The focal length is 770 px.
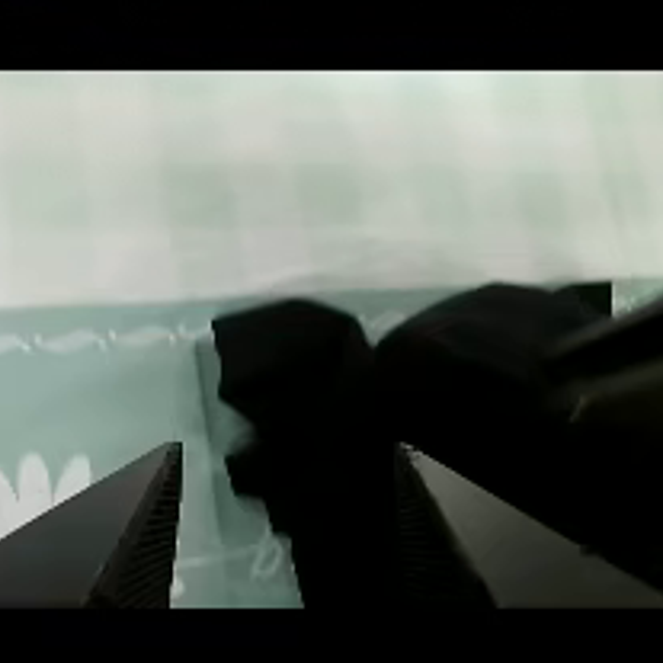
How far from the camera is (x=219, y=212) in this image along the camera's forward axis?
40.8 centimetres

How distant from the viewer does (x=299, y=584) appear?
1.220ft

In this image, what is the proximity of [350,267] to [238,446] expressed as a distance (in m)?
0.12

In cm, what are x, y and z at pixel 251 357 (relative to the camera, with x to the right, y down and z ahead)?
(-4.0, 1.3, 38.8)

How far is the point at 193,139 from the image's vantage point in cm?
41.3

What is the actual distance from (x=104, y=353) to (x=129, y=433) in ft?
0.13

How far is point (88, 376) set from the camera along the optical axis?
1.171 ft

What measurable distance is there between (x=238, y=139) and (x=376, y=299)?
0.384 feet

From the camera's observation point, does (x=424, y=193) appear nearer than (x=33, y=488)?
No

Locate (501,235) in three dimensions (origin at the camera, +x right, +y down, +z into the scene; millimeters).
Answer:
(106, -60, 486)

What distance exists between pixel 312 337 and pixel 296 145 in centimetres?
11.6

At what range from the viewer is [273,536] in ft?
1.22

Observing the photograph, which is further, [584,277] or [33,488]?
[584,277]

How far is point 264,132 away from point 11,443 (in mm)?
216

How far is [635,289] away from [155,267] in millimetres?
323

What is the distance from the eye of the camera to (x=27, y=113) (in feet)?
1.24

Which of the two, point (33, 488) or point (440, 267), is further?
point (440, 267)

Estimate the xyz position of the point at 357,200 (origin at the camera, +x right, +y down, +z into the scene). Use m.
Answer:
(0.015, -0.076, 0.447)

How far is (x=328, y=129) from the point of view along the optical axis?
17.79 inches

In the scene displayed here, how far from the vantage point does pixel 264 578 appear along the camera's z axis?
36.5 cm

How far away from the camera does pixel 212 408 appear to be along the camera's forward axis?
37.8 centimetres
